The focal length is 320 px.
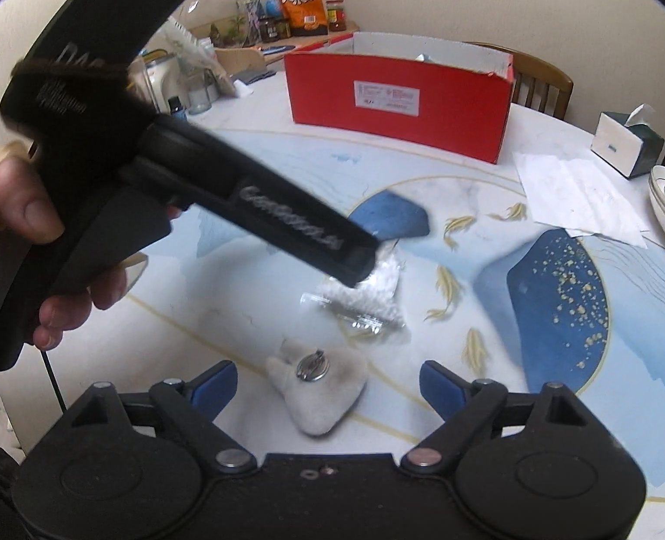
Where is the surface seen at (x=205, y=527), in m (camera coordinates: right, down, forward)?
(-0.020, 0.039, 0.035)

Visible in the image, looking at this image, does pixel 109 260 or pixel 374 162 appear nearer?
pixel 109 260

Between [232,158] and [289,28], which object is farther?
[289,28]

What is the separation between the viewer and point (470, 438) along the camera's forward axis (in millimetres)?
61

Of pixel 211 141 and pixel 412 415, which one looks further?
pixel 412 415

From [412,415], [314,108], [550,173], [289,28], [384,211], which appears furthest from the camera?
[289,28]

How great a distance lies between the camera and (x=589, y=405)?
0.496 ft

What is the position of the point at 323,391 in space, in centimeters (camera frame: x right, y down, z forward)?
(-0.5, 6.1, 15.6)

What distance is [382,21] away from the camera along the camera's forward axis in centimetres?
94.7

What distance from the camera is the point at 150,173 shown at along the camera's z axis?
0.080 m

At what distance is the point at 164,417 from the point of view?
0.069 metres

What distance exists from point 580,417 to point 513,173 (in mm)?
333

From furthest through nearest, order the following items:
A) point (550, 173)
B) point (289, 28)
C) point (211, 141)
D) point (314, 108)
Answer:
point (289, 28) → point (314, 108) → point (550, 173) → point (211, 141)

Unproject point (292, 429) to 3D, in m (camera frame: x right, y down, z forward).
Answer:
(-0.023, 0.091, 0.168)

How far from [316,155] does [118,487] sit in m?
0.367

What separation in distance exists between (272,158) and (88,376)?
306 millimetres

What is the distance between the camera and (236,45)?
0.819 m

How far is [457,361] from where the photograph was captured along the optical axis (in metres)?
0.188

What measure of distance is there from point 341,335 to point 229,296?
0.092 meters

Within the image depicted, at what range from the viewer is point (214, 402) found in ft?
0.334

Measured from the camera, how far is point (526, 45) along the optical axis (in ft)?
2.487

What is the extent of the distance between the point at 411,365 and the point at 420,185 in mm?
192
